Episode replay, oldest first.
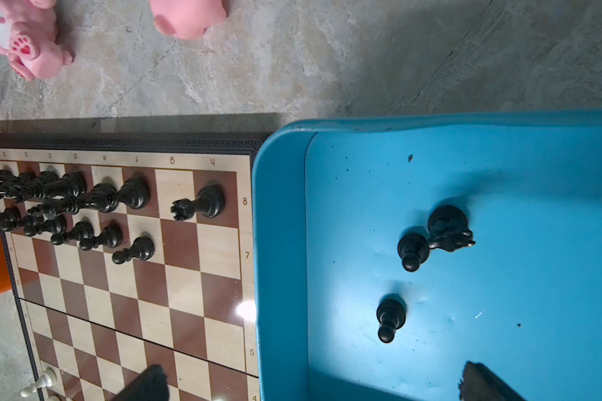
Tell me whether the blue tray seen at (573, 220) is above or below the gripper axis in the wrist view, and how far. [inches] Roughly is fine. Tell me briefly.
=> Moving 1 in up aligns it.
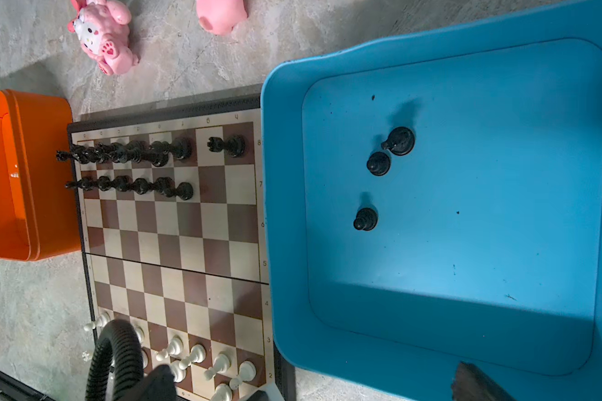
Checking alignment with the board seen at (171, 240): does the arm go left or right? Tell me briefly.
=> Left, I think.
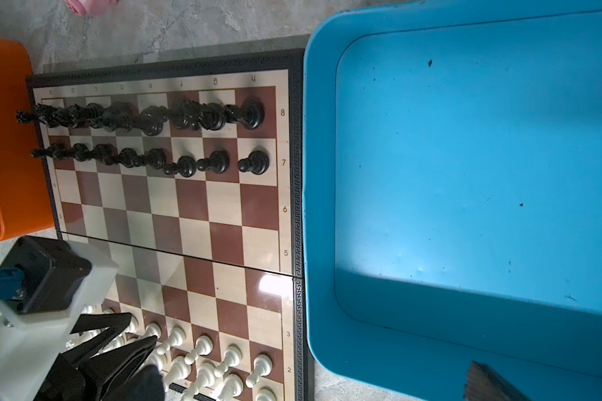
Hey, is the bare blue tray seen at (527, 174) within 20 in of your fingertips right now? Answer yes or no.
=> yes
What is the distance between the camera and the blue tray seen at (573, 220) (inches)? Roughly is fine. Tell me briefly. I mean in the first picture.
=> 5 in from the camera.
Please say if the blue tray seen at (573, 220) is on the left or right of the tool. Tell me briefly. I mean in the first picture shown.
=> I'd say right.
